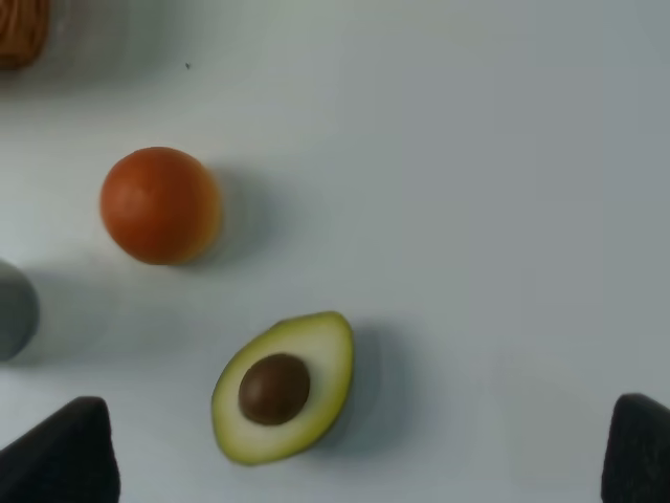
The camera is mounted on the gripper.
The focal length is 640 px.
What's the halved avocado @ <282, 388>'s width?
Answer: 63 mm
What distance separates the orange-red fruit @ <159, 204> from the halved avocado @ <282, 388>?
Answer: 114 mm
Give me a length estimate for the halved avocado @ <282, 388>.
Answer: 90 mm
